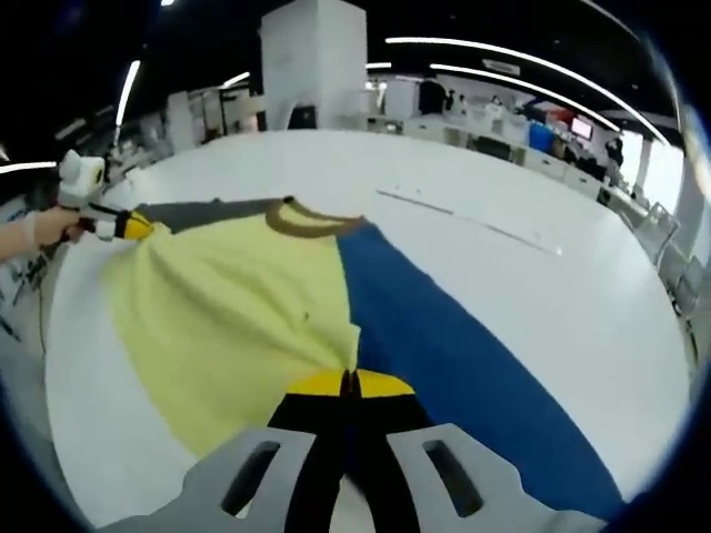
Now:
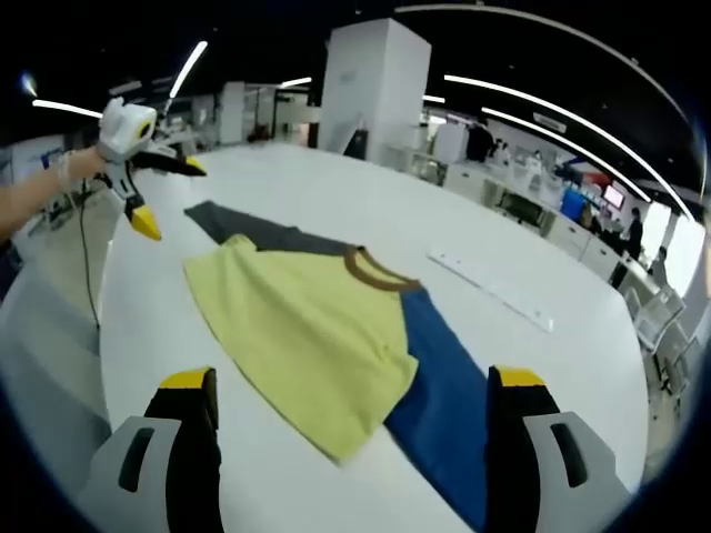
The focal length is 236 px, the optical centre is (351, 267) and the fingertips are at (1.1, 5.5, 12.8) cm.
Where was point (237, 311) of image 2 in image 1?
[139, 305]
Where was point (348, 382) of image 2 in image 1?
[257, 374]
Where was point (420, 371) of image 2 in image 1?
[368, 341]
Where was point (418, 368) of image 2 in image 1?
[361, 339]
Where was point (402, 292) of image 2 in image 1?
[340, 234]
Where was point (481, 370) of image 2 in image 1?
[476, 319]
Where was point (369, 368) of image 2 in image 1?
[280, 347]
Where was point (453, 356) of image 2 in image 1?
[428, 307]
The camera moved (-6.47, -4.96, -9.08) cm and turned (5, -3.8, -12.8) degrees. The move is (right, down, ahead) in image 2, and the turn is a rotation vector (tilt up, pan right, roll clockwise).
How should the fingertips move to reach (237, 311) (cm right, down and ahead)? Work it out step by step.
Match in image 1: (139, 305)
Lens distortion: too large to triangulate
Estimated depth ≈ 27.1 cm
Right of the camera ≈ -14.4 cm
Down from the camera ≈ 5.6 cm
From the fingertips = (right, down, depth) - fingertips = (-14.4, 5.6, 27.1) - (1.1, 5.5, 12.8) = (-15.5, 0.1, 14.3) cm
Is that point where the fingertips would close? no
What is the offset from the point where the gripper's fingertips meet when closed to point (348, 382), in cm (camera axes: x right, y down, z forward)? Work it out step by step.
Match in image 1: (257, 374)
Lens distortion: too large to triangulate
Estimated depth ≈ 20.8 cm
Right of the camera ≈ -0.3 cm
Down from the camera ≈ 11.1 cm
From the fingertips = (right, down, depth) - fingertips = (-0.3, 11.1, 20.8) - (1.1, 5.5, 12.8) = (-1.4, 5.6, 8.0) cm
Is that point where the fingertips would close? no
